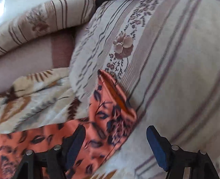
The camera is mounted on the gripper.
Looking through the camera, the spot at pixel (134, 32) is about 16.6cm away.
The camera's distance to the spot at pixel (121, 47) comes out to 19.1cm.
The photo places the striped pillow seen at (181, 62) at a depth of 10.5cm.
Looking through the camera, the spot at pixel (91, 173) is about 14.4cm away.
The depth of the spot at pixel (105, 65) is 22.2cm.
